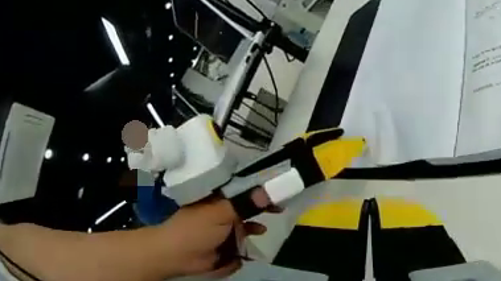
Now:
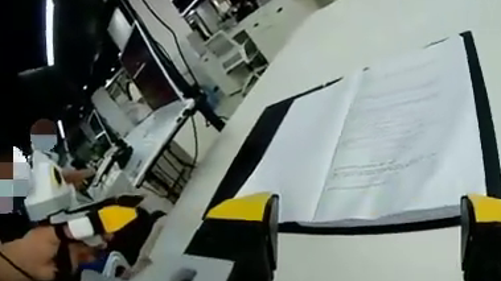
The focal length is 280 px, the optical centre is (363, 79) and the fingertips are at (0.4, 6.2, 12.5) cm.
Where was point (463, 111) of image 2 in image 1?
out of view
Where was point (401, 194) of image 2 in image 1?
out of view
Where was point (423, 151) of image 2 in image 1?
out of view
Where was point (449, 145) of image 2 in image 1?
out of view
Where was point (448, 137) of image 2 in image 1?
out of view
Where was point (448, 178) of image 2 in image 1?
out of view
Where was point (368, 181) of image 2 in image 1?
out of view
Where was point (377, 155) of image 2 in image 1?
out of view
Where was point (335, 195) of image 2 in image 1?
[488, 100]
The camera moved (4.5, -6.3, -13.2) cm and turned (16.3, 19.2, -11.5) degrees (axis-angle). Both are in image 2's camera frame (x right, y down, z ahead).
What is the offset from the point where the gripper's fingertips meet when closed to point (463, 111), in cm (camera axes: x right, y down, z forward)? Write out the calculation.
In image 1: out of view, so can't triangulate
Estimated depth: about 29.6 cm
Right of the camera: about 11.1 cm
Down from the camera: about 3.6 cm
From the fingertips = (right, down, depth) - fingertips = (11.1, 3.6, 29.6) - (0.4, 6.2, 12.5) = (10.7, -2.6, 17.1) cm
Between the fingers? no
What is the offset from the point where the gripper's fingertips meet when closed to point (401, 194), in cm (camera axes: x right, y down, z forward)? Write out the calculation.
In image 1: out of view, so can't triangulate
Estimated depth: about 24.9 cm
Right of the camera: about 3.6 cm
Down from the camera: about 11.0 cm
From the fingertips = (right, down, depth) - fingertips = (3.6, 11.0, 24.9) - (0.4, 6.2, 12.5) = (3.2, 4.8, 12.4) cm
Between the fingers? no
